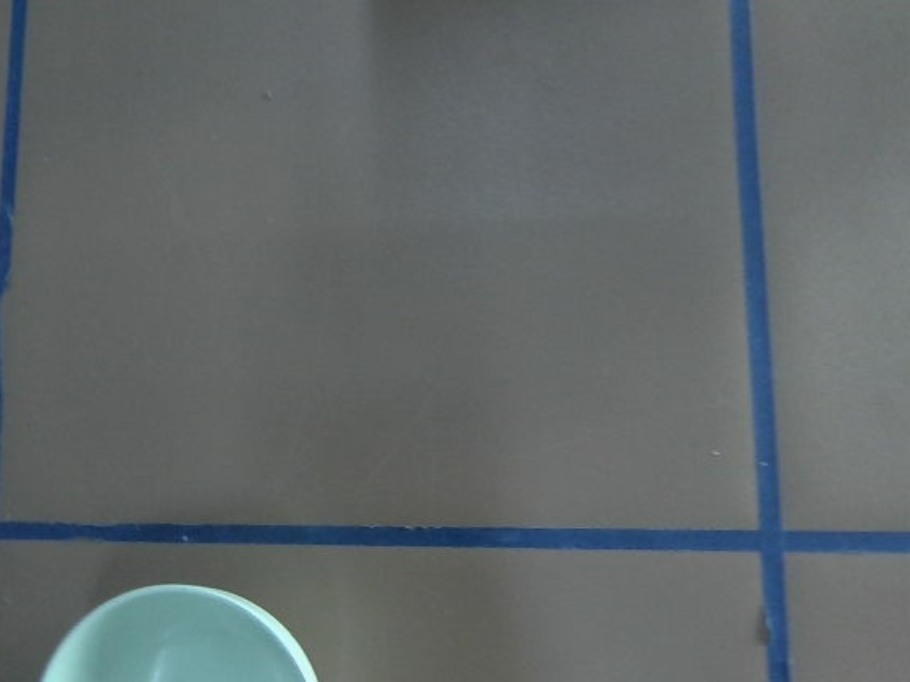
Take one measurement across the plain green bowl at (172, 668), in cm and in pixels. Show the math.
Physical span ~ 12.3 cm
Edge pixels: (47, 667), (311, 667)
Apparent span = 311 - 47 = 264 px
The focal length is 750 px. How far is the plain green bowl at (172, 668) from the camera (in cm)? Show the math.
Depth = focal length * physical span / apparent span = 750 * 12.3 / 264 = 34.9 cm
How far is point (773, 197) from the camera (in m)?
0.37
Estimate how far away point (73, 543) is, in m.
0.40
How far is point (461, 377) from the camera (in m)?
0.38
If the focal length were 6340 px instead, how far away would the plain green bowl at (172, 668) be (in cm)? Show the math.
Depth = focal length * physical span / apparent span = 6340 * 12.3 / 264 = 295.4 cm
